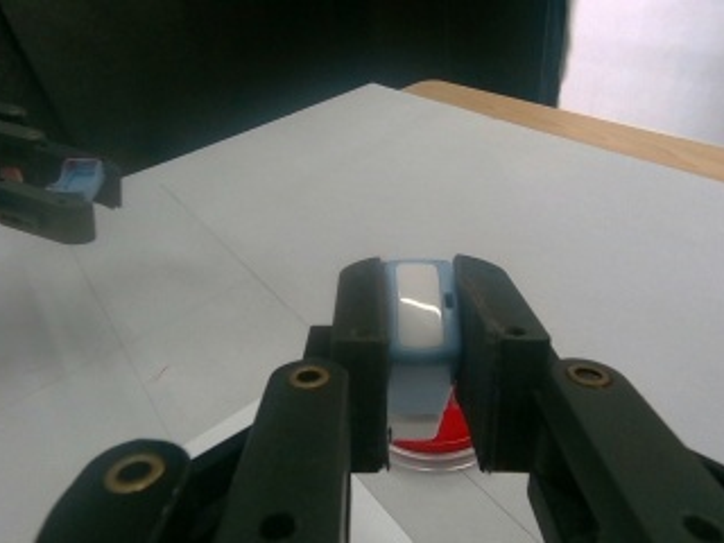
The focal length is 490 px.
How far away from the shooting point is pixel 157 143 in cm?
109.7

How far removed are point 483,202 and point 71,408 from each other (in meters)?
0.296

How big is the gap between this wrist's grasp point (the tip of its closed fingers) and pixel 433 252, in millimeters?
221

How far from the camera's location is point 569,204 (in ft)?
1.152

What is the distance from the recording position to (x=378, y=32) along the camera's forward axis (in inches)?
48.10

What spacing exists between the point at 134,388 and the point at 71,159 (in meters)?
0.123

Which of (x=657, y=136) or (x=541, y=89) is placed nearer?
(x=657, y=136)

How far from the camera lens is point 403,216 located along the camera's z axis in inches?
14.53

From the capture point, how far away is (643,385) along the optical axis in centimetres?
22.6

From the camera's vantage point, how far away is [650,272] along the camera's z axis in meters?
0.284

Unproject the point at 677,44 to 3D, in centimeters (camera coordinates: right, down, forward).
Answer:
(90.2, -65.0, 136.9)

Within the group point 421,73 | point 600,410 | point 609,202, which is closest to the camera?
point 600,410

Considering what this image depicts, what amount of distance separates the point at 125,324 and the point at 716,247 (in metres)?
0.371

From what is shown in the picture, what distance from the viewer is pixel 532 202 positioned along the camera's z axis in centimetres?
35.9

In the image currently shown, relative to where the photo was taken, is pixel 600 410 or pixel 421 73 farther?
pixel 421 73

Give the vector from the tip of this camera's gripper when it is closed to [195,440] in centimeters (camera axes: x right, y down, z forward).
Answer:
(-9.2, 7.5, 12.6)

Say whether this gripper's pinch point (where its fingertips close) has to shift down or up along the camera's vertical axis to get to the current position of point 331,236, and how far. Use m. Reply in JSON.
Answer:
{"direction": "up", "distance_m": 0.032}

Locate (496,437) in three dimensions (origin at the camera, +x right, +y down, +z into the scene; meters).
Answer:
(0.021, 0.026, 0.076)

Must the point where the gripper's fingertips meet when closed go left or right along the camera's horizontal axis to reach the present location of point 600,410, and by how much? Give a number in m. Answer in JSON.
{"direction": "right", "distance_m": 0.019}

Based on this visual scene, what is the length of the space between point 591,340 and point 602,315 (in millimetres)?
21

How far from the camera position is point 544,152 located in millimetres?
417

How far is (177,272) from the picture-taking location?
351mm

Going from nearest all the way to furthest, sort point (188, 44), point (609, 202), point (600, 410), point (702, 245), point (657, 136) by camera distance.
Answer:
1. point (600, 410)
2. point (702, 245)
3. point (609, 202)
4. point (657, 136)
5. point (188, 44)

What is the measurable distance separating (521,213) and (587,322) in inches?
4.47

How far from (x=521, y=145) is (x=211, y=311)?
298 millimetres

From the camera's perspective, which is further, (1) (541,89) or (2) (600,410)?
(1) (541,89)

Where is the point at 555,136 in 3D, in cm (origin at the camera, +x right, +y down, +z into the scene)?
(17.5, -12.2, 43.9)
